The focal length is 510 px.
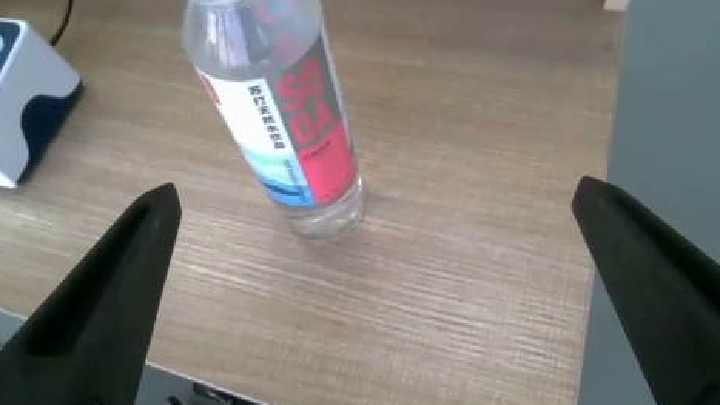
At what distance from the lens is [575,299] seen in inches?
11.63

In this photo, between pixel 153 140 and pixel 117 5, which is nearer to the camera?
pixel 153 140

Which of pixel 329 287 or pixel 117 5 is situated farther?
pixel 117 5

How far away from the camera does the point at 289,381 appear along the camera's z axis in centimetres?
28.6

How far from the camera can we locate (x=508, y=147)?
35.1 cm

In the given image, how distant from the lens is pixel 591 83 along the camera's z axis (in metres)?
0.370

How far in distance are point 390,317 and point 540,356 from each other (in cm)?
8.6

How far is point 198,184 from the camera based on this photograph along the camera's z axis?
1.194 feet

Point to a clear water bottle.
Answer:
(279,102)

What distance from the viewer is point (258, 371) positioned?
0.290 m

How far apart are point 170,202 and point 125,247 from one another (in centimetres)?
2.2

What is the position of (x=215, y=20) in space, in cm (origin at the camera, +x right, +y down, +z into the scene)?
(-5.1, -6.4, 17.8)

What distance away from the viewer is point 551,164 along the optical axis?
34.2 cm

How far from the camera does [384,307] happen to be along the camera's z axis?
30.4 cm

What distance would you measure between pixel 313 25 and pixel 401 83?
0.669 feet

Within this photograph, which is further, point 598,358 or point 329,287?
point 598,358

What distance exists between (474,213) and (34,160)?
13.24 inches

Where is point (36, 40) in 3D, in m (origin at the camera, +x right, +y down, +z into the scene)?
(-0.246, -0.123, 0.373)
